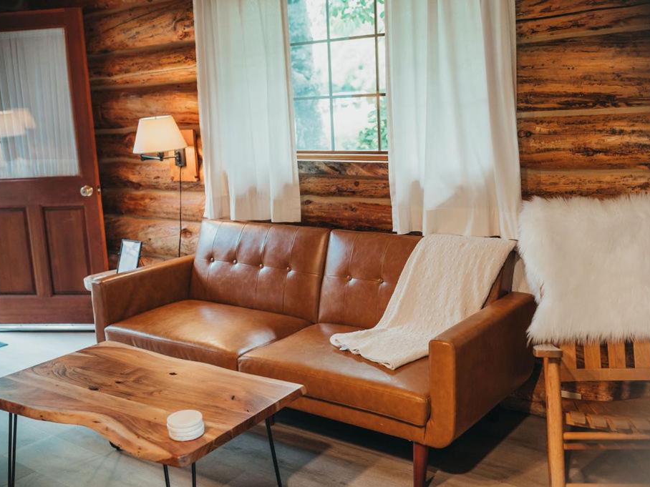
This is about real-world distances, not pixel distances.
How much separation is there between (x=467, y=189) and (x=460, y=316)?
1.98 feet

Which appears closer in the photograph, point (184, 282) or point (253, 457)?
point (253, 457)

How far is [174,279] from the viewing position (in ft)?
12.3

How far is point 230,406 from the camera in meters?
2.16

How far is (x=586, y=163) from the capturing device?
2.82m

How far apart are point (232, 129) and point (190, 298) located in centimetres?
102

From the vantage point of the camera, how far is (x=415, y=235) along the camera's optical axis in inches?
127

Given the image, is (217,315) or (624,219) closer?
(624,219)

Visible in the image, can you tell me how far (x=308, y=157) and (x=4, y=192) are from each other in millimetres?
2268

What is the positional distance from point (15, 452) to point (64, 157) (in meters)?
2.41

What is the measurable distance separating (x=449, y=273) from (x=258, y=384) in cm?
107

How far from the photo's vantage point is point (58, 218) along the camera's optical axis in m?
4.50

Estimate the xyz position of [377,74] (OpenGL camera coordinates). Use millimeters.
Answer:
(278, 896, -3447)

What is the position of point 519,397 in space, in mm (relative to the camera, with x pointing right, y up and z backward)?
(924, -732, -3107)

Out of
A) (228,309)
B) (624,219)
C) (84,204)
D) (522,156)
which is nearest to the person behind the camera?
(624,219)

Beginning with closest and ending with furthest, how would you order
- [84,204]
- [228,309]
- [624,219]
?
1. [624,219]
2. [228,309]
3. [84,204]

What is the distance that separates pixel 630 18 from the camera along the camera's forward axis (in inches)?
101

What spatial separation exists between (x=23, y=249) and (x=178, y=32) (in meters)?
1.90

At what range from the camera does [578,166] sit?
9.31 feet

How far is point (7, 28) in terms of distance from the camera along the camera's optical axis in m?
4.34

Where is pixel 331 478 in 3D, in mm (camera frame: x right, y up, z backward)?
(27, -932, -2580)

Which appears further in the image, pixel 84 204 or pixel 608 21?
pixel 84 204

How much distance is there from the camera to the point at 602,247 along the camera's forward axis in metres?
2.44
